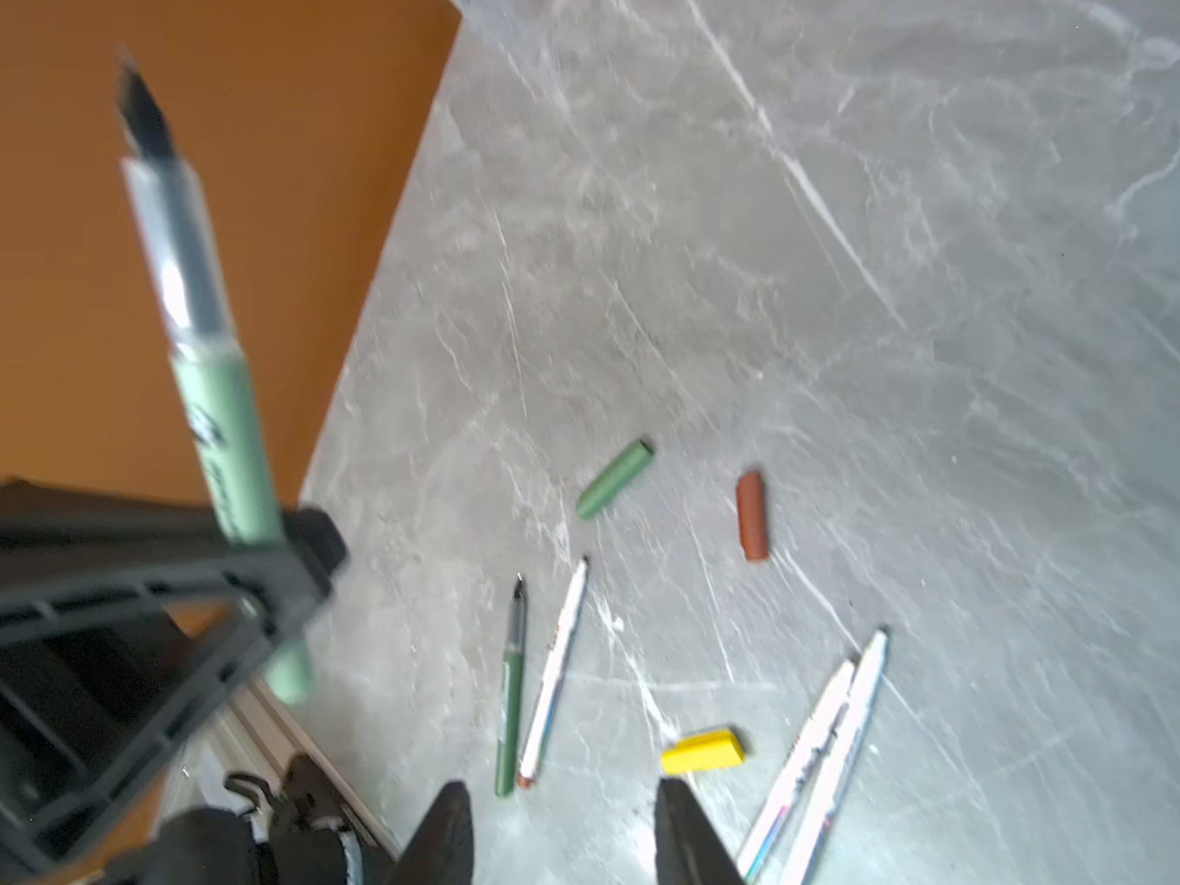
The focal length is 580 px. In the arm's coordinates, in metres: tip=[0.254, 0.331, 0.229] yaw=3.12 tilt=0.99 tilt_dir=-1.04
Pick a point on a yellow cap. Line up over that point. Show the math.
Yellow cap: pixel (711, 750)
Spot straight below the gripper: (854, 731)
Gap right in the image ≈ -0.065 m
Gap up in the image ≈ -0.009 m
Image right, in the arm's axes = (cos(yaw), sin(yaw)) = (cos(3.12), sin(3.12)) = (-1.000, 0.022)
Image up, in the arm's axes = (-sin(yaw), cos(yaw)) = (-0.022, -1.000)
Move = gap right · image right + gap up · image up = -0.065 · (-1.000, 0.022) + (-0.009) · (-0.022, -1.000) = (0.065, 0.008) m
New position = tip + move = (0.254, 0.331) + (0.065, 0.008) = (0.319, 0.339) m
Distance to move = √(0.065² + 0.008²) = 0.065 m
Lined up before the move (within 0.02 m)? 0.065 ≥ 0.02, so no
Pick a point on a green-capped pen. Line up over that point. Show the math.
Green-capped pen: pixel (515, 614)
Spot straight below the gripper: (854, 731)
Gap right in the image ≈ -0.194 m
Gap up in the image ≈ 0.060 m
Image right, in the arm's axes = (cos(yaw), sin(yaw)) = (cos(3.12), sin(3.12)) = (-1.000, 0.022)
Image up, in the arm's axes = (-sin(yaw), cos(yaw)) = (-0.022, -1.000)
Move = gap right · image right + gap up · image up = -0.194 · (-1.000, 0.022) + 0.060 · (-0.022, -1.000) = (0.193, -0.064) m
New position = tip + move = (0.254, 0.331) + (0.193, -0.064) = (0.447, 0.267) m
Distance to move = √(0.193² + (-0.064)²) = 0.203 m
Lined up before the move (within 0.02 m)? 0.203 ≥ 0.02, so no
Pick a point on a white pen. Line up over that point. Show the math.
White pen: pixel (578, 577)
Spot straight below the gripper: (854, 731)
Gap right in the image ≈ -0.143 m
Gap up in the image ≈ 0.077 m
Image right, in the arm's axes = (cos(yaw), sin(yaw)) = (cos(3.12), sin(3.12)) = (-1.000, 0.022)
Image up, in the arm's axes = (-sin(yaw), cos(yaw)) = (-0.022, -1.000)
Move = gap right · image right + gap up · image up = -0.143 · (-1.000, 0.022) + 0.077 · (-0.022, -1.000) = (0.141, -0.080) m
New position = tip + move = (0.254, 0.331) + (0.141, -0.080) = (0.395, 0.251) m
Distance to move = √(0.141² + (-0.080)²) = 0.162 m
Lined up before the move (within 0.02 m)? 0.162 ≥ 0.02, so no
